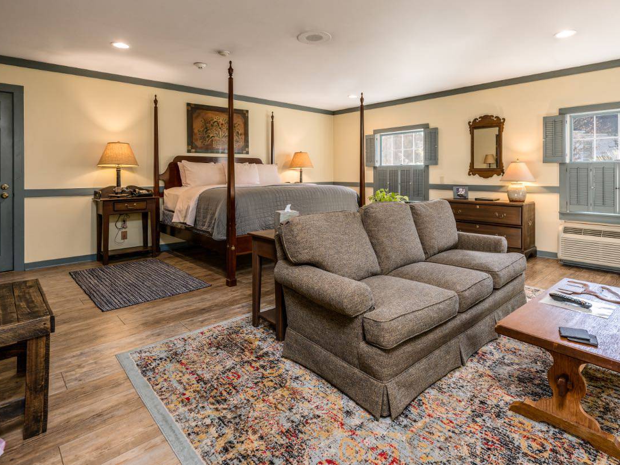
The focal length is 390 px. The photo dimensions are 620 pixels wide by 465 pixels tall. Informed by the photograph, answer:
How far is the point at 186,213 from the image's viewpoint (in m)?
4.82

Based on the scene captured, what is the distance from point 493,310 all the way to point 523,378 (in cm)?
55

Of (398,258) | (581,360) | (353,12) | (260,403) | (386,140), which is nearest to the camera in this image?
(581,360)

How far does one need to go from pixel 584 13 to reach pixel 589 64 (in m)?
1.72

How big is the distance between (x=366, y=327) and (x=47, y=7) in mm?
3490

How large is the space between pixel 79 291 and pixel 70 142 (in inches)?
84.1

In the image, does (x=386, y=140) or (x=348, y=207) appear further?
(x=386, y=140)

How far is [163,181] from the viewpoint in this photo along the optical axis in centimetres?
572

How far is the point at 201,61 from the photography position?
4.56 meters

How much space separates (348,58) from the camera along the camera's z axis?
434 cm

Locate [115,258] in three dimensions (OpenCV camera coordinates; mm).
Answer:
(-2546, 340, 5292)

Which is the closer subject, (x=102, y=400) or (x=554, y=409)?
(x=554, y=409)

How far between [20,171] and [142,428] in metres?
4.20

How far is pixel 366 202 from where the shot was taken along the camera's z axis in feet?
24.0

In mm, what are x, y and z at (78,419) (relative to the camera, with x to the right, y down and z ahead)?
(-1063, 867, 1873)

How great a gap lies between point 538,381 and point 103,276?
4268 mm

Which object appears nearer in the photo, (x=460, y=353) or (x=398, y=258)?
(x=460, y=353)

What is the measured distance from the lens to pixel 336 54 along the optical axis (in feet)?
13.8

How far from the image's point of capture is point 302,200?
15.2 ft

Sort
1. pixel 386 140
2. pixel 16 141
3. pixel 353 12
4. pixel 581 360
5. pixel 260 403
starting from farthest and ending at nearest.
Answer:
pixel 386 140 → pixel 16 141 → pixel 353 12 → pixel 260 403 → pixel 581 360

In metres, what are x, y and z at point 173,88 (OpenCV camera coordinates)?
(-1.93, -2.06, 5.69)

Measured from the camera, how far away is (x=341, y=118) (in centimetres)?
764

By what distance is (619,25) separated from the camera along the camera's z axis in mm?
3237
